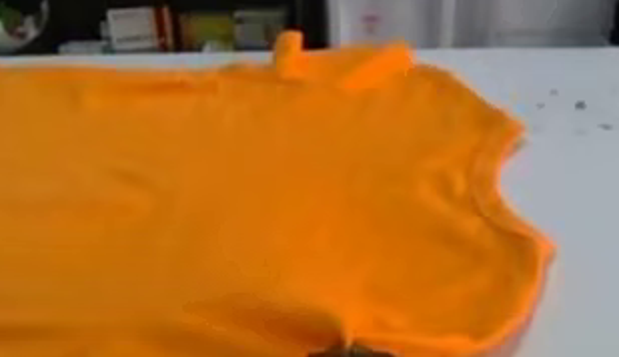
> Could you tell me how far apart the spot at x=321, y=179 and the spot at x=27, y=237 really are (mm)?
186
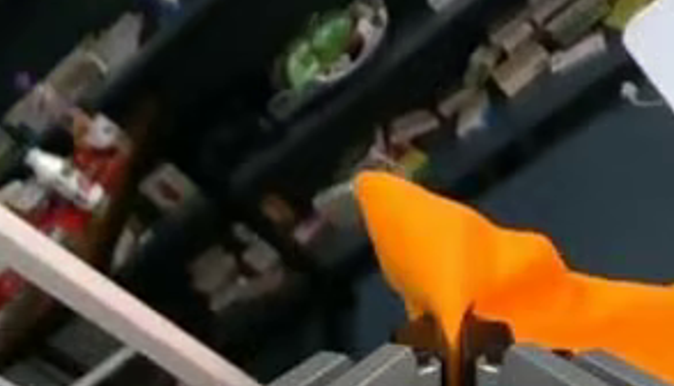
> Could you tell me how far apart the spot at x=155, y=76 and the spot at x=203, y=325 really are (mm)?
779
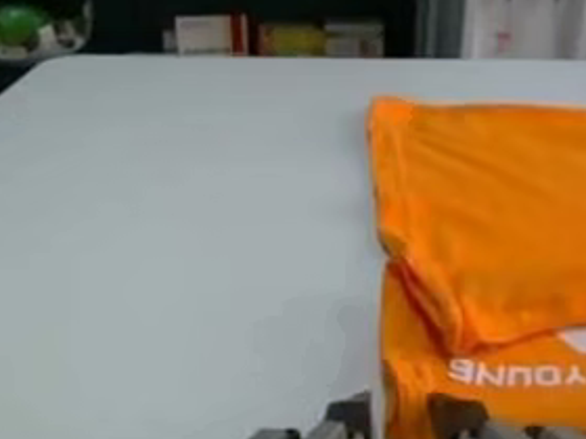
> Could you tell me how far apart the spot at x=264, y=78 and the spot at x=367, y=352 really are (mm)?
349
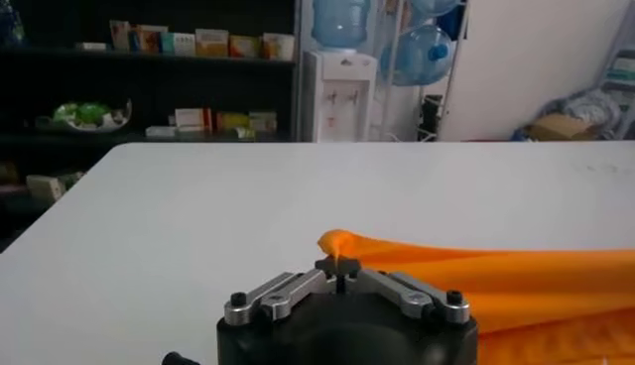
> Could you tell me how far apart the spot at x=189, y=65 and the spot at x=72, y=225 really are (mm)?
1506
